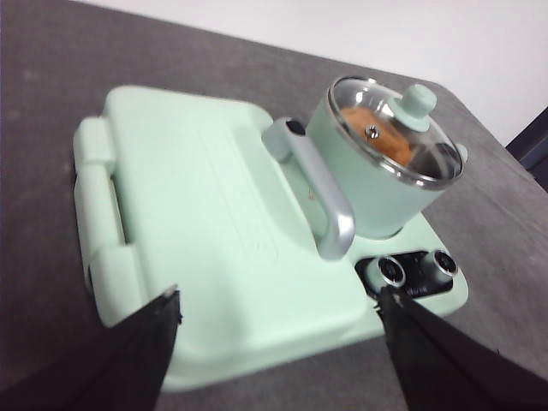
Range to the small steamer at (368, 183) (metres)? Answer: 0.352 m
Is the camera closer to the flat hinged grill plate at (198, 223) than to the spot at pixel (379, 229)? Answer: Yes
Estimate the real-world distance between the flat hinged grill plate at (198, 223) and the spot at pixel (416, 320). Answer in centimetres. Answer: 20.7 cm
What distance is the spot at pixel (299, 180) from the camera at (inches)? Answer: 13.5 in
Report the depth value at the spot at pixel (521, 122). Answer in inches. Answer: 54.8 in
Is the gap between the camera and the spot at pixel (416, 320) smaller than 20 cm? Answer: Yes
